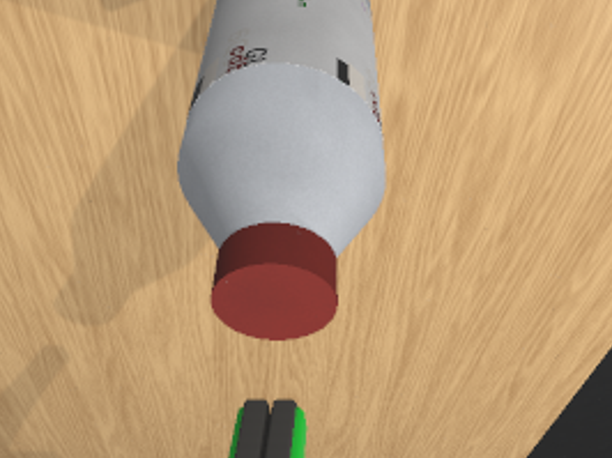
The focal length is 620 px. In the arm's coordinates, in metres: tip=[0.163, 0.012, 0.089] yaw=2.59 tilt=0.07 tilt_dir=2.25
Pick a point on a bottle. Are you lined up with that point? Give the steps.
Bottle: pixel (284, 134)
Spot straight below the gripper: (281, 305)
Error right in the picture ≈ 0.001 m
Error up in the picture ≈ 0.024 m
Picture right, in the arm's axes = (cos(yaw), sin(yaw)) = (cos(2.59), sin(2.59)) = (-0.852, 0.524)
Picture up, in the arm's axes = (-sin(yaw), cos(yaw)) = (-0.524, -0.852)
Move = error right × picture right + error up × picture up = 0.001 × (-0.852, 0.524) + 0.024 × (-0.524, -0.852) = (-0.013, -0.020) m
New position = tip + move = (0.163, 0.012) + (-0.013, -0.020) = (0.150, -0.008) m
Distance to move = √((-0.013)² + (-0.020)²) = 0.024 m
Lined up (within 0.02 m)? 0.024 ≥ 0.02, so no
